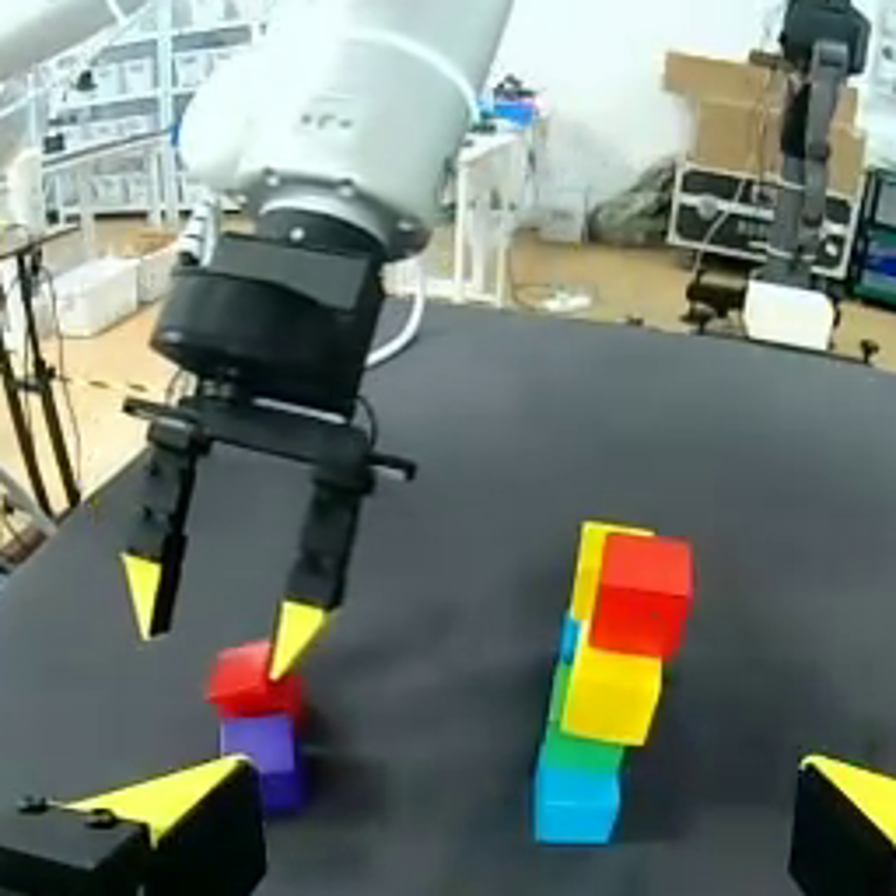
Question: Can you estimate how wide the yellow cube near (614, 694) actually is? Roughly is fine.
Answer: Best guess: 3 cm.

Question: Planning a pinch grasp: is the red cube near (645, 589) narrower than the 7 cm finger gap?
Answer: yes

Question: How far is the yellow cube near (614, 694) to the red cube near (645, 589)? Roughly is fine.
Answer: Roughly 4 cm.

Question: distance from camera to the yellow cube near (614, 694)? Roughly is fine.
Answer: 24 cm from the camera.

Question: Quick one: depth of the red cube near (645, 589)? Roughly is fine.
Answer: The depth is 24 cm.

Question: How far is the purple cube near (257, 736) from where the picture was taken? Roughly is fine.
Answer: About 27 cm.

